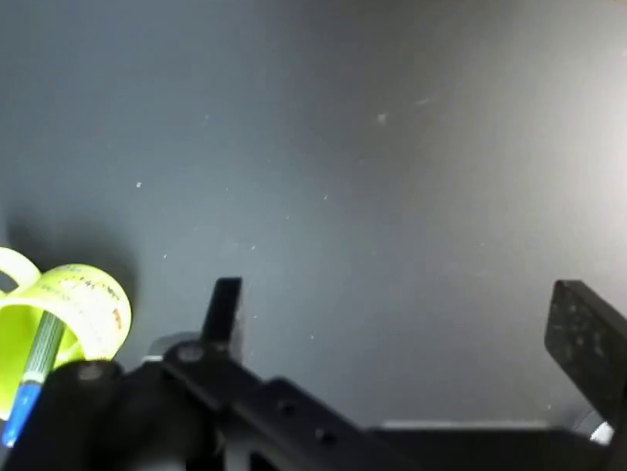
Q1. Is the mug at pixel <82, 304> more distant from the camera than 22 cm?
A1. yes

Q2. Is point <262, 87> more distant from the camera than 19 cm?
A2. yes

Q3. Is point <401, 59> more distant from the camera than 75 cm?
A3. no

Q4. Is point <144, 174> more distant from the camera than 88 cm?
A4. no

